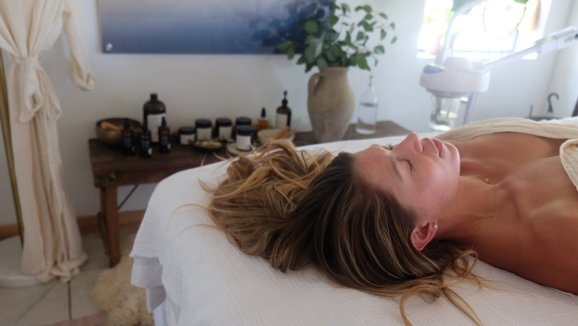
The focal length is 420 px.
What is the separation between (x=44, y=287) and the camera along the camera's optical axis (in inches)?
70.2

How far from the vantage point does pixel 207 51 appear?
204cm

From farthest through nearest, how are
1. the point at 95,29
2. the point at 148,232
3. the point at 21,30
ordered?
the point at 95,29, the point at 21,30, the point at 148,232

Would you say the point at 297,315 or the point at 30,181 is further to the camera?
the point at 30,181

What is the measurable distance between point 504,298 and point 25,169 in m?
1.66

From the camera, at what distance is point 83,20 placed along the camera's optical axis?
1.73m

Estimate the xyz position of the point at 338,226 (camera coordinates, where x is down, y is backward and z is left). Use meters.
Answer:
(0.14, -0.94, -0.11)

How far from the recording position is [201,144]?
191 centimetres

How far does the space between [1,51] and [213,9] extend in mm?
892

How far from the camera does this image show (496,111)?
9.79ft

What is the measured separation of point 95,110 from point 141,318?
98 cm

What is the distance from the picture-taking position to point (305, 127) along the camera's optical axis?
7.78 ft

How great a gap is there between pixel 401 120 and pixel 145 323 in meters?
1.90

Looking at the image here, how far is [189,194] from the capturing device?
1.21 m

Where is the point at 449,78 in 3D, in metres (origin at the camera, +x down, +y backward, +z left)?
(-0.38, -1.89, -0.72)

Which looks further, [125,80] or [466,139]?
[125,80]

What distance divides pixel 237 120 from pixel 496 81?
6.24 ft

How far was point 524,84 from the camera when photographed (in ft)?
9.71

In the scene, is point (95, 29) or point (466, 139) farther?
point (95, 29)

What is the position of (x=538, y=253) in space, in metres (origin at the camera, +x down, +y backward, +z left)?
(0.21, -0.96, -0.57)

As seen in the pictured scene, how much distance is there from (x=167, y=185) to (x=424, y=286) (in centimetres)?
79

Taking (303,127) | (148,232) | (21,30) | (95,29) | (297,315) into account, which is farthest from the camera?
(303,127)

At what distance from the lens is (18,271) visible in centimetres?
178
